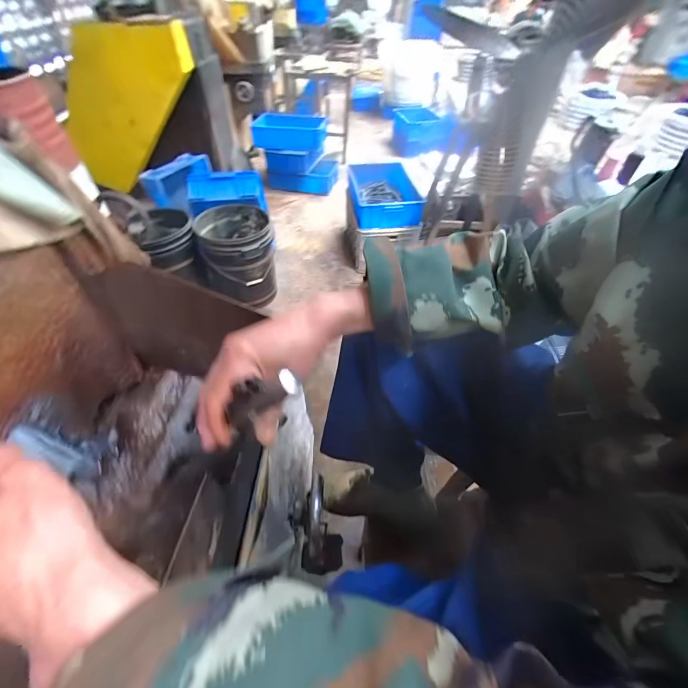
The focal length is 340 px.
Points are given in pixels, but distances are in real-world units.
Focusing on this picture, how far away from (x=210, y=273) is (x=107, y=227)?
1.184m

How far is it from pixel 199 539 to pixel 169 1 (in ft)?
9.290

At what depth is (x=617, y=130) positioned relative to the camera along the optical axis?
1824mm

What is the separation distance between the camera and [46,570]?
0.526 ft

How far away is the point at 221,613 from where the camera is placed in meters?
0.162

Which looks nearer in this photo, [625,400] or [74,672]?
[74,672]

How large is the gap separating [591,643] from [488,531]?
0.319 ft

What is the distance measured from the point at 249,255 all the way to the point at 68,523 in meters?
1.543

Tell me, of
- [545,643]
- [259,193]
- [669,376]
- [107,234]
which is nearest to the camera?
[669,376]

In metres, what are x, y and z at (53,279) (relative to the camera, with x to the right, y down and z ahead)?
(-0.396, -0.088, 0.459)

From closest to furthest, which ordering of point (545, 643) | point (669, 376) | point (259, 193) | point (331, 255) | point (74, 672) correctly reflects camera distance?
point (74, 672) < point (669, 376) < point (545, 643) < point (259, 193) < point (331, 255)

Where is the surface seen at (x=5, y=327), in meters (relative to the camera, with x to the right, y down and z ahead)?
(-0.398, -0.020, 0.396)

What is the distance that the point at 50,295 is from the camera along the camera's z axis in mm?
456

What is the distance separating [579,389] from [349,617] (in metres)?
0.226

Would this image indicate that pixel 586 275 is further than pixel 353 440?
No

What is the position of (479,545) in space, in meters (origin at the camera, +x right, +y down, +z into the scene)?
(0.131, 0.196, 0.328)

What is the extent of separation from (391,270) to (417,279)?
26 mm

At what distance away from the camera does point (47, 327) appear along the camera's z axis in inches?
17.84

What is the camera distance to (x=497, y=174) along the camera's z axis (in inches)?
81.89

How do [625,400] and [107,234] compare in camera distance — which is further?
[107,234]

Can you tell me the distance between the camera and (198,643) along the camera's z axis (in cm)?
14.9

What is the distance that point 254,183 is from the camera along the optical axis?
1785mm

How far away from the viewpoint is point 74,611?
0.497ft
